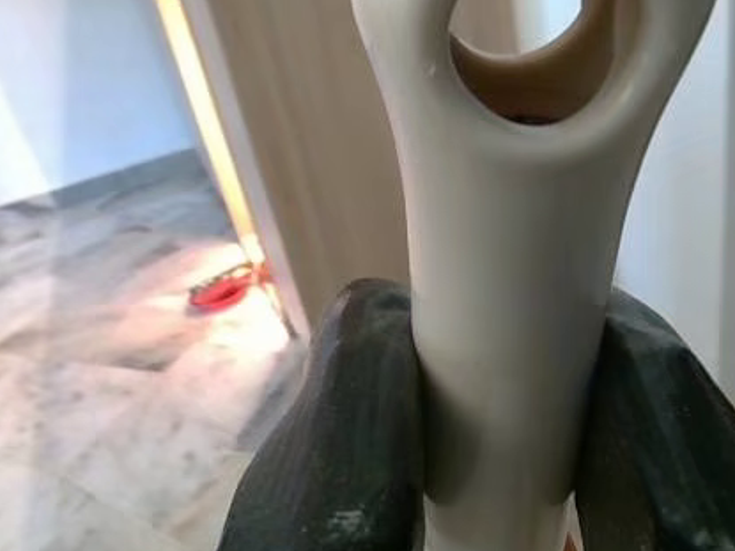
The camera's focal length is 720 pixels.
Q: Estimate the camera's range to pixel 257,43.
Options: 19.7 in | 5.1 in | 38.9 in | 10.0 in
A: 38.9 in
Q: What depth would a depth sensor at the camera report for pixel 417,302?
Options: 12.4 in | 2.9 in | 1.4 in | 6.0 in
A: 2.9 in
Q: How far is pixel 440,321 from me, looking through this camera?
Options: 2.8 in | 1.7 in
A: 2.8 in
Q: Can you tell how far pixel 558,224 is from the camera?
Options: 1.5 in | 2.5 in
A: 2.5 in
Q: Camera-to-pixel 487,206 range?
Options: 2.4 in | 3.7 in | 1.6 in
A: 2.4 in
